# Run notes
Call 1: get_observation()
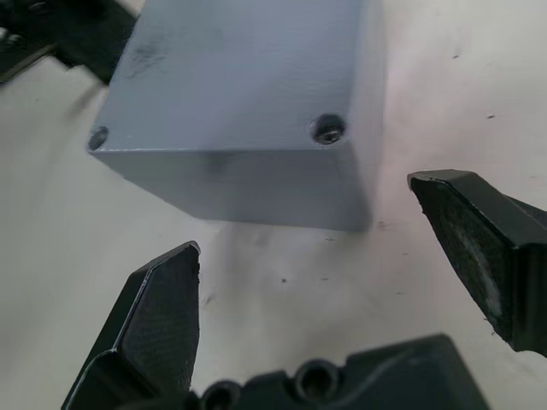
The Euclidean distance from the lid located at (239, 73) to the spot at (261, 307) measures 0.08 m.
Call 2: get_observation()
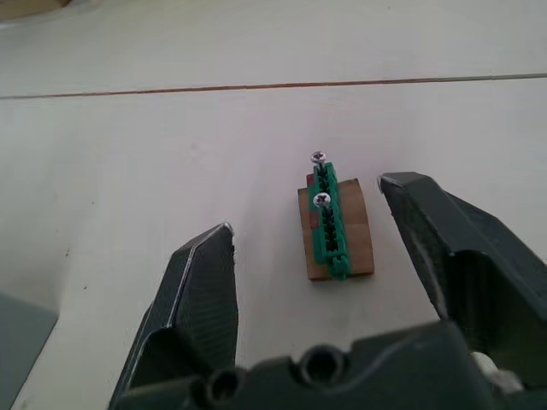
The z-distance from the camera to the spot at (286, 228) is 0.14 m.
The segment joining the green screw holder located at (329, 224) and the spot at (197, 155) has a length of 0.09 m.
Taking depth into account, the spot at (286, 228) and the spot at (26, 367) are 0.12 m apart.
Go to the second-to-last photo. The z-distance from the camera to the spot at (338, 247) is 0.13 m.
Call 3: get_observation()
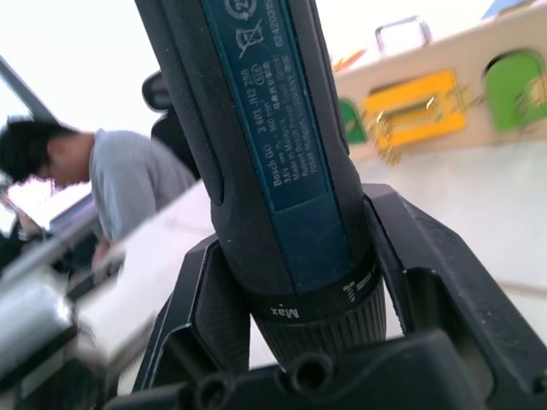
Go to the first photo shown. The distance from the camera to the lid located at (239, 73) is 0.09 m.
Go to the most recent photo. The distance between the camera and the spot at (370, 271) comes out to 0.08 m.
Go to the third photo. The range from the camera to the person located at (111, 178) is 0.93 m.
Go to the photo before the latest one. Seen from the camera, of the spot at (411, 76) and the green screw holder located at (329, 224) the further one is the spot at (411, 76).
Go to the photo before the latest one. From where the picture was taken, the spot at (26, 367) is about 0.13 m away.
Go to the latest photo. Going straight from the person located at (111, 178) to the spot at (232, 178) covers 0.97 m.
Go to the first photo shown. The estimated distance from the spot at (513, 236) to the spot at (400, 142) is 0.07 m.
